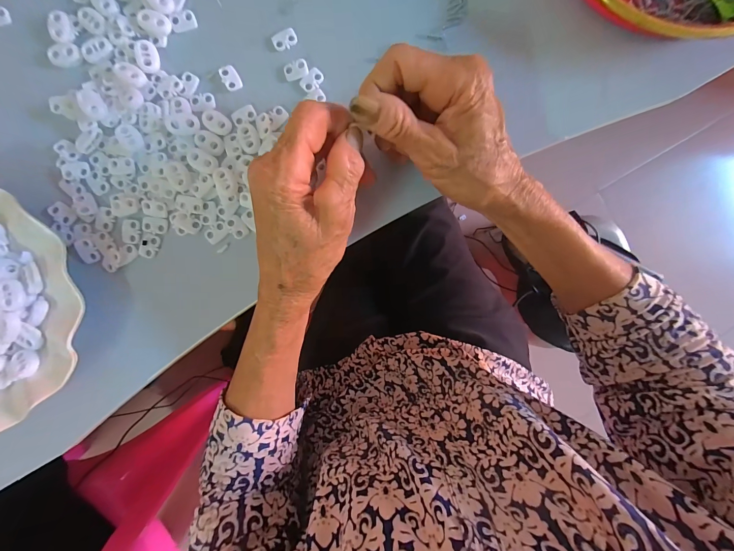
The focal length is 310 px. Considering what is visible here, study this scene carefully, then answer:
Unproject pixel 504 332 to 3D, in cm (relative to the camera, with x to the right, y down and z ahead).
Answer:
(17.6, 7.3, 39.7)

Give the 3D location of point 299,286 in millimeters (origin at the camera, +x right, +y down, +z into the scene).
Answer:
(-41, 7, 191)

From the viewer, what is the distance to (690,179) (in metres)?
1.365

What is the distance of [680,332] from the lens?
0.717 feet

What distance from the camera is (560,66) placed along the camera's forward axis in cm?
23.3

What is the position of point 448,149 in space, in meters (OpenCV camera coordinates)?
(0.047, -0.072, 0.179)

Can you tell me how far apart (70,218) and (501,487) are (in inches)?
14.37

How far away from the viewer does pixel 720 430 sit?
0.198 metres

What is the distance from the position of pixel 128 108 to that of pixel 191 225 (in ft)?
0.304

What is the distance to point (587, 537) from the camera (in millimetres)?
163

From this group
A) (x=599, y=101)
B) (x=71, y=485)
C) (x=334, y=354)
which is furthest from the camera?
(x=71, y=485)

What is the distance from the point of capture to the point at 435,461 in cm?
22.6

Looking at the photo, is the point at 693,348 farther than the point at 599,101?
No

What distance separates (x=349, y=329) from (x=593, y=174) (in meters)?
1.739

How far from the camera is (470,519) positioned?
17.9cm

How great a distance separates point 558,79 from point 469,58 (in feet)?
0.369

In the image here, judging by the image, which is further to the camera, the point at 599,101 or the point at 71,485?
the point at 71,485

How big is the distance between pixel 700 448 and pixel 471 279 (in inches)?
9.66

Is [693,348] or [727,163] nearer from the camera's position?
[693,348]

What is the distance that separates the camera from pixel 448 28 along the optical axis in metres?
0.235

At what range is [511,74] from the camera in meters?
0.239

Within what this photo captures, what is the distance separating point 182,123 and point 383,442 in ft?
0.953

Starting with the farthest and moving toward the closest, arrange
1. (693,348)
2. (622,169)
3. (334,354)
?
1. (622,169)
2. (334,354)
3. (693,348)
